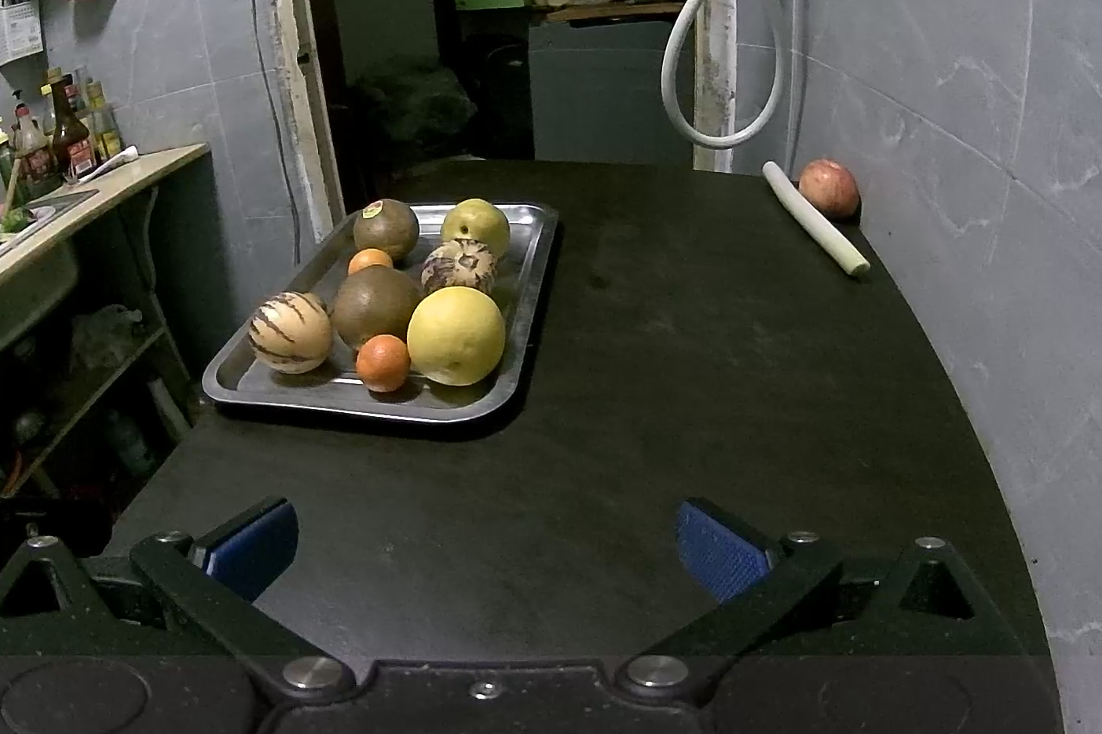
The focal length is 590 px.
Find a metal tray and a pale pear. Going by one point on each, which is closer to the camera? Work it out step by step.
Metal tray: pixel (528, 323), depth ≈ 38.4 cm
Pale pear: pixel (477, 225), depth ≈ 44.2 cm
Comparison: 38.4 < 44.2
Answer: metal tray
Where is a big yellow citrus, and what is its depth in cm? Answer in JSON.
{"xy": [457, 335], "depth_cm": 32.4}
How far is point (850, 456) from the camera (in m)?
0.278
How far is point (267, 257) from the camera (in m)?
1.216
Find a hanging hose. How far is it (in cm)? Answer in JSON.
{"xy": [670, 69], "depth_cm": 70.2}
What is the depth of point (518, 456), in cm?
30.7
